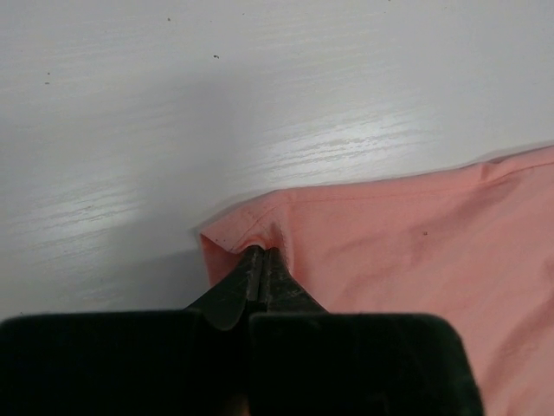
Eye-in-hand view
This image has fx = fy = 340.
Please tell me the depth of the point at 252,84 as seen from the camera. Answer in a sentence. I'd estimate 14.1 cm.
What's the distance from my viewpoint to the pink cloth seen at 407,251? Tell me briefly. Close to 17.0 cm.
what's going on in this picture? a dark gripper is pinching the corner of a pink cloth that's lying on a shiny white surface.
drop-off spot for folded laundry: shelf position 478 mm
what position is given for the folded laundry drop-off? 478 mm
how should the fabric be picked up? pinch it gently by a corner or edge
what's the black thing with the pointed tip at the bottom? the robot's or hand-held gripper
